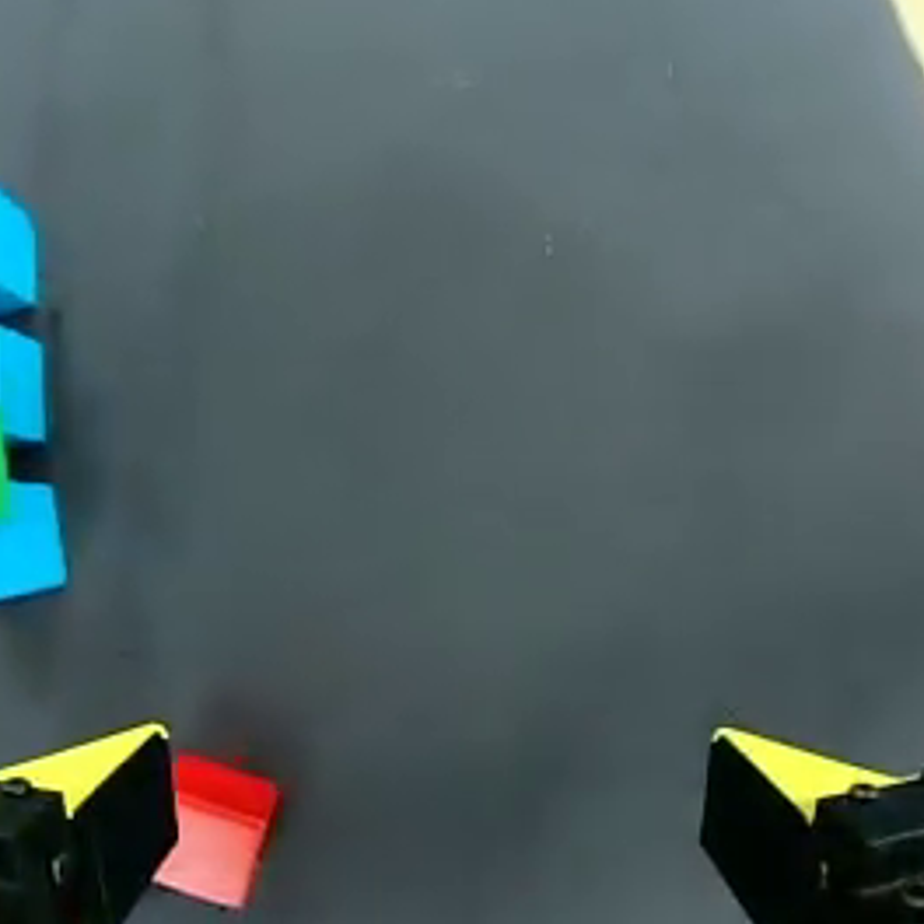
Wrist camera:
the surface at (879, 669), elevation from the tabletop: 0 inches
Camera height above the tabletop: 8 inches
